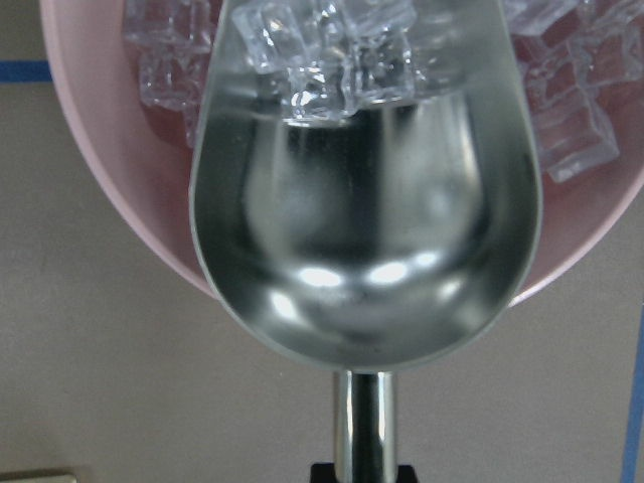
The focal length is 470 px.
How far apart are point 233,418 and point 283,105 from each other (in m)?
0.187

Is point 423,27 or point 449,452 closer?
point 423,27

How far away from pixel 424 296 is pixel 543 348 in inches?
7.10

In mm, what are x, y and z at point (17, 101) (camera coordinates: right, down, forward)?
(-145, -66, 219)

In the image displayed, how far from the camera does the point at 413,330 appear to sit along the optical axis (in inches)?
5.05

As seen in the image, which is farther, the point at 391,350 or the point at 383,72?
the point at 383,72

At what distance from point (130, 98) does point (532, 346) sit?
0.249 metres

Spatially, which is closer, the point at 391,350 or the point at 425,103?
the point at 391,350

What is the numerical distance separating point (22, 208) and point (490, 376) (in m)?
0.270

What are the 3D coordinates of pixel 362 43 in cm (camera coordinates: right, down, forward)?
(1.3, -6.3, 15.0)

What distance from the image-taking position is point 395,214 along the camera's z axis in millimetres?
146

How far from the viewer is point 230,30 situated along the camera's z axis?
0.474ft

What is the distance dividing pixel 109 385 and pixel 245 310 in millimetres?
167

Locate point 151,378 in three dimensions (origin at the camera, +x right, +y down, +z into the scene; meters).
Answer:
(-0.094, 0.076, 0.255)

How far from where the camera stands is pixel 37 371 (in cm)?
24.7

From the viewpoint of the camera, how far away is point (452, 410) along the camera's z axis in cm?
27.8

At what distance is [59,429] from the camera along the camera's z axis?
255mm

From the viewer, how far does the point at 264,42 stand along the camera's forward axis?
0.148 m

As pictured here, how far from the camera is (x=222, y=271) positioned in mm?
133

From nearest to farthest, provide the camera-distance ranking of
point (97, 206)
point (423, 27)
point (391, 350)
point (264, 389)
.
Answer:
point (391, 350) → point (423, 27) → point (97, 206) → point (264, 389)

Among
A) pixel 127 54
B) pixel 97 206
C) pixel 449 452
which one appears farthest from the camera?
pixel 449 452

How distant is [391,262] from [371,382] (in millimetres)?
38

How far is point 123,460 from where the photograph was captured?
0.863 feet
